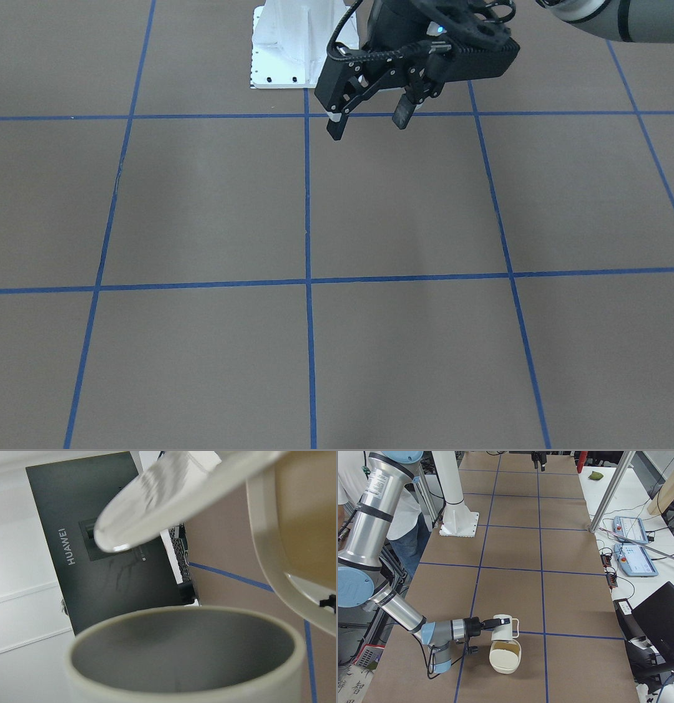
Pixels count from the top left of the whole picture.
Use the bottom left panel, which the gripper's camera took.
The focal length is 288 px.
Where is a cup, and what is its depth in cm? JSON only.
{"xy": [187, 662], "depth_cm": 14.0}
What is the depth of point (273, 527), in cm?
19.3
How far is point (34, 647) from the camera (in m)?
2.579
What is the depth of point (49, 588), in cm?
251.3
